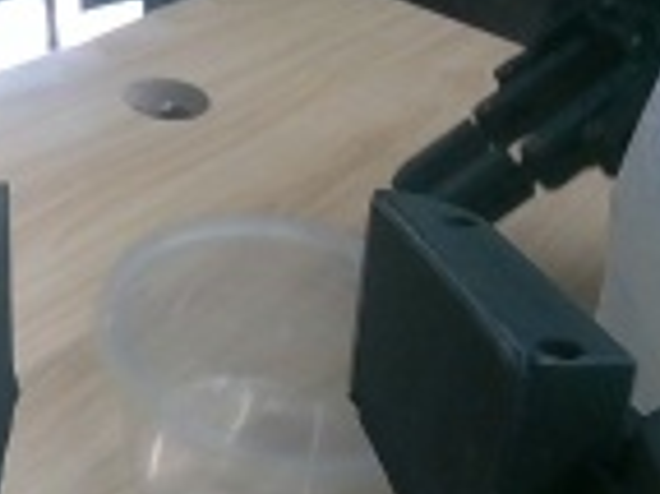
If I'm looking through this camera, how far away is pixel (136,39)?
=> roughly 61.6 cm
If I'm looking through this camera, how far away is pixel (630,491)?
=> roughly 7.8 cm
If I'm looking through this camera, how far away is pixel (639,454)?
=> roughly 7.8 cm
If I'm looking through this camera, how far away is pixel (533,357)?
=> roughly 8.0 cm
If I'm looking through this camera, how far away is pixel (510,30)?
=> roughly 157.9 cm
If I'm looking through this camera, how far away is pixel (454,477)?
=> roughly 8.9 cm
